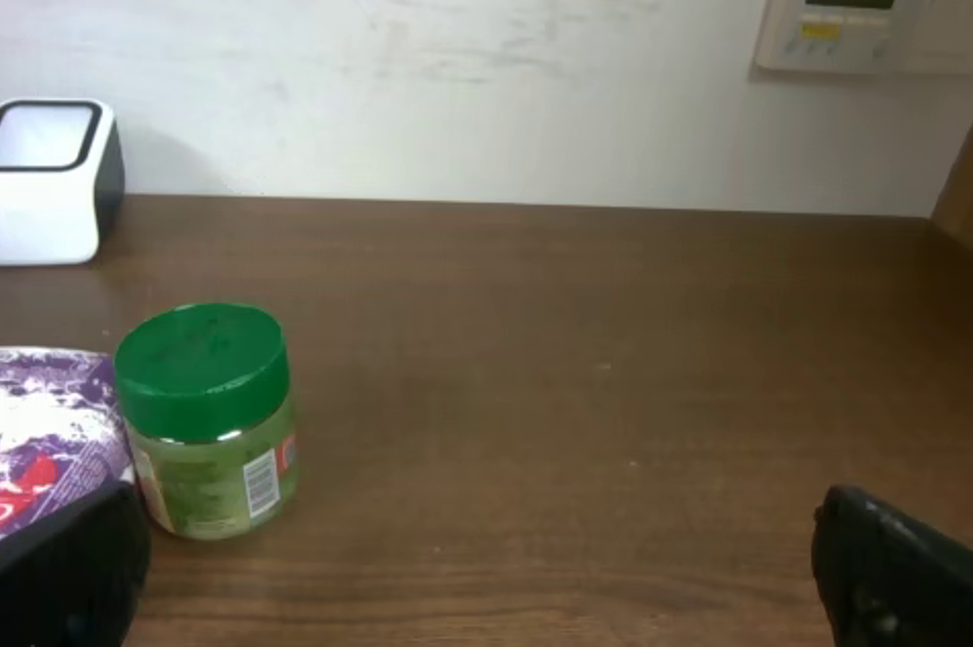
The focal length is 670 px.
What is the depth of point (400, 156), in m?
0.615
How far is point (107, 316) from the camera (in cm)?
42.8
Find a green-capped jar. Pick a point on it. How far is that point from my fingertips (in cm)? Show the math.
Where the fingertips would meet: pixel (472, 519), depth ≈ 9.5 cm
Green-capped jar: pixel (203, 357), depth ≈ 26.5 cm
Forward = object depth − fingertip depth = 26.5 − 9.5 = 17.0 cm
Right of the fingertips ≈ -10.8 cm
Down from the fingertips ≈ -0.2 cm
Straight-line distance = √(forward² + right² + down²) = √(17.0² + (-10.8)² + (-0.2)²) = 20.1 cm
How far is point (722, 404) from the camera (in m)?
0.397
